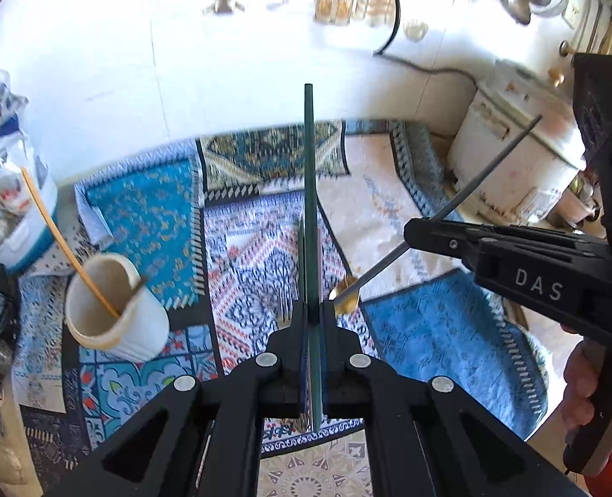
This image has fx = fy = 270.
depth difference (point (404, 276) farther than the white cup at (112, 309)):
12.6 cm
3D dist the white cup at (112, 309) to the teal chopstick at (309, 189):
22.4 cm
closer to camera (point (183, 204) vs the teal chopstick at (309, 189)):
The teal chopstick at (309, 189)
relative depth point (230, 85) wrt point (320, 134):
-9.8 cm
